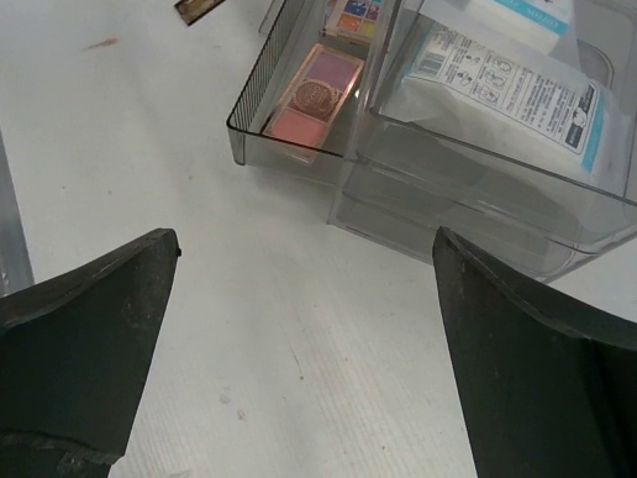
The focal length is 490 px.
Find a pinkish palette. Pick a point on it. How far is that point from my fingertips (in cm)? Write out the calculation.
Where the fingertips would meet: at (304, 243), depth ≈ 14.9 cm
Pinkish palette: at (306, 110), depth ≈ 36.9 cm
Forward = object depth - fingertip depth = 36.9 - 14.9 = 22.0 cm
Right of the fingertips ≈ -0.8 cm
Down from the fingertips ≈ -7.6 cm
Total distance = √(forward² + right² + down²) = √(22.0² + (-0.8)² + (-7.6)²) = 23.3 cm
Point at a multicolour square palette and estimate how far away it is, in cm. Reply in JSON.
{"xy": [356, 11], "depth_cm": 40.7}
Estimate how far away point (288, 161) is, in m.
0.335
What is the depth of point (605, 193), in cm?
24.6
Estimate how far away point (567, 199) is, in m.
0.265
